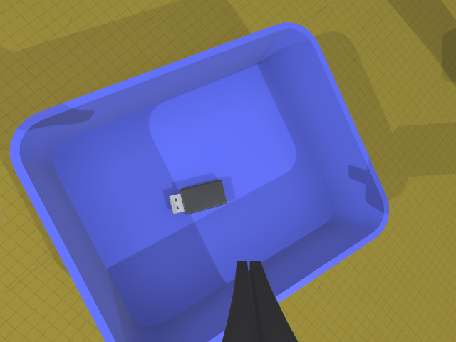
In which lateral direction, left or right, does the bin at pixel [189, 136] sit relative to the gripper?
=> left
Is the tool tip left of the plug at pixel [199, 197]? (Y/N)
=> N
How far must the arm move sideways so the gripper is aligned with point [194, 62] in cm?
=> left by 2.7
